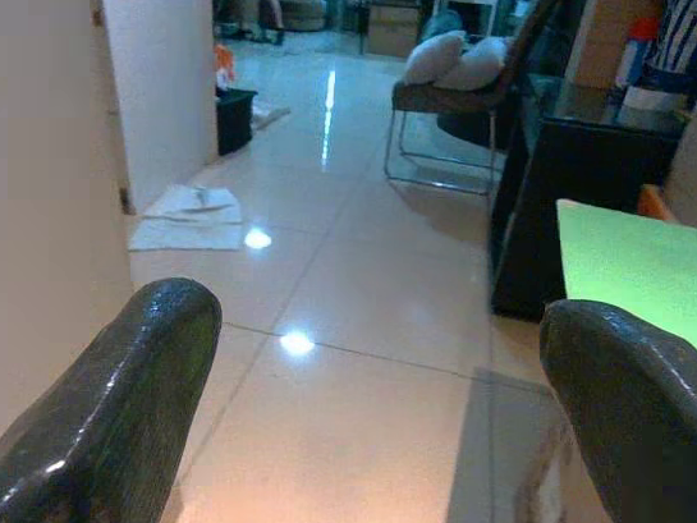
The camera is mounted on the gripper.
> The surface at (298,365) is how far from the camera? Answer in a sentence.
Measured from the camera, the surface at (298,365) is 113 cm away.
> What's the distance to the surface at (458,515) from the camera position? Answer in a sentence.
The estimated depth of the surface at (458,515) from the camera is 88 cm.
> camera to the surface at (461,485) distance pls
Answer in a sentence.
Along the camera's viewing axis, the surface at (461,485) is 92 cm out.
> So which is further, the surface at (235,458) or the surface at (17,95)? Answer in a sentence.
Between the surface at (17,95) and the surface at (235,458), the one that lies farther from the camera is the surface at (235,458).
